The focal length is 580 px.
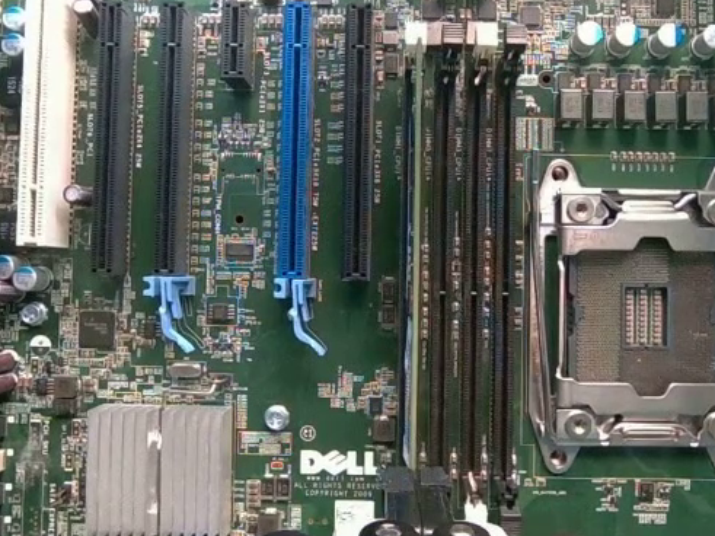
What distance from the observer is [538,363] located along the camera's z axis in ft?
0.608

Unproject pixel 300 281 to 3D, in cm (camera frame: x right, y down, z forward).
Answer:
(-1.8, 0.4, 18.2)

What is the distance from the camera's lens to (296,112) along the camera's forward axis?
18.7cm

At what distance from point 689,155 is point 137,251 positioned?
18.9 centimetres

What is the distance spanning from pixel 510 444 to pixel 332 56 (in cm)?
14.2

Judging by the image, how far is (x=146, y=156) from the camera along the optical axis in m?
0.197

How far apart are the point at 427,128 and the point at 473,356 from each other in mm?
77

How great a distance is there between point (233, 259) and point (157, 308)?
0.099 feet

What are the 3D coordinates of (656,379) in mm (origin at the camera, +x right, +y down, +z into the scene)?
(98, 37, 182)

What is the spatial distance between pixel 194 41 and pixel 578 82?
131 mm

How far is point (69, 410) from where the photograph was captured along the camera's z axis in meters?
0.196

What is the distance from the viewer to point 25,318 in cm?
19.5

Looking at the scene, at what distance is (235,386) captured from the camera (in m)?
0.193

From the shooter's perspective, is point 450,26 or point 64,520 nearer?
point 450,26

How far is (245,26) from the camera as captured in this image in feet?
0.621

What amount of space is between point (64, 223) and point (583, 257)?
172 millimetres

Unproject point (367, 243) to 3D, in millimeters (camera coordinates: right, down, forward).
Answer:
(4, -8, 188)

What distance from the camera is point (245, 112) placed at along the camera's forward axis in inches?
7.71

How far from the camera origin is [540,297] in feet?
0.604

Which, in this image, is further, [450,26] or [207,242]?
[207,242]
